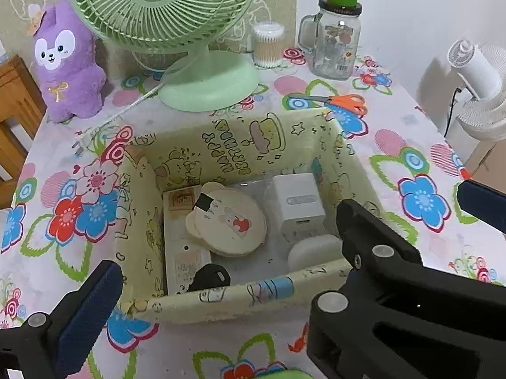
<question>How wide do my fingers need to spread to hold the cream round lid?</question>
<answer>7.3 centimeters.</answer>
<question>Please report the distance between the lens and the purple plush toy.</question>
<answer>36.9 centimeters.</answer>
<question>What distance separates the purple plush toy at pixel (70,76) from the cream round lid at pixel (230,224)?</question>
<answer>36.3 centimeters.</answer>
